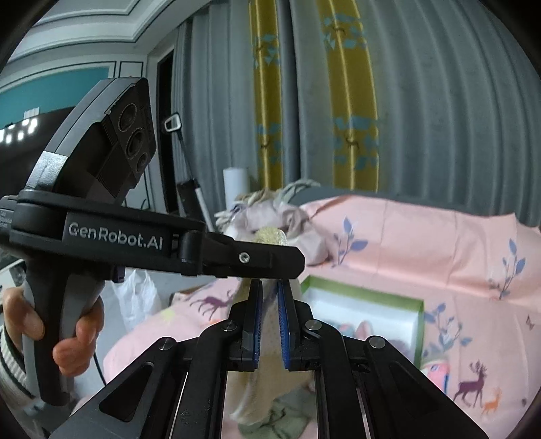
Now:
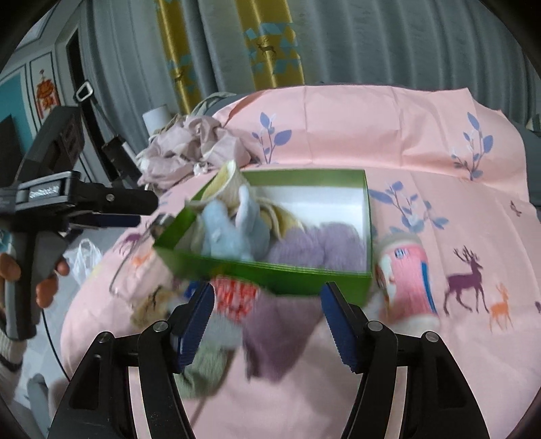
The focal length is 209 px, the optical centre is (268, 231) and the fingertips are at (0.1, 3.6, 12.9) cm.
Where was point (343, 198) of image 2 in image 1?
[401, 317]
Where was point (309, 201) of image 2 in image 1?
[373, 314]
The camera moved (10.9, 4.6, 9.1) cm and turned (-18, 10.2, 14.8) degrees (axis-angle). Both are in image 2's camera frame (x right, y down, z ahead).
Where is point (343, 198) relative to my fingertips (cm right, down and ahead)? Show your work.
Same point in image 1: (401, 317)
Lens distortion: too large to triangulate
Depth by eye ≈ 32.8 cm
Right of the camera ≈ 12.5 cm
Down from the camera ≈ -5.5 cm
From the fingertips = (right, down, depth) - fingertips = (12.5, -5.5, 32.8) - (0.1, 3.6, 12.9) = (12.4, -9.1, 19.9) cm
Would the fingertips close on that exact spot? no
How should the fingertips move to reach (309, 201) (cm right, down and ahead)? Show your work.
Same point in image 1: (373, 314)
Lens distortion: too large to triangulate
Depth by eye ≈ 35.5 cm
Right of the camera = (x - centre x) · depth / focal length = (309 - 268) · 35.5 / 209 = 7.0 cm
Down from the camera = (y - centre y) · depth / focal length = (201 - 231) · 35.5 / 209 = -5.1 cm
From the fingertips = (right, down, depth) - fingertips = (7.0, -5.1, 35.5) - (0.1, 3.6, 12.9) = (6.9, -8.7, 22.6) cm
Would the fingertips close on that exact spot? no
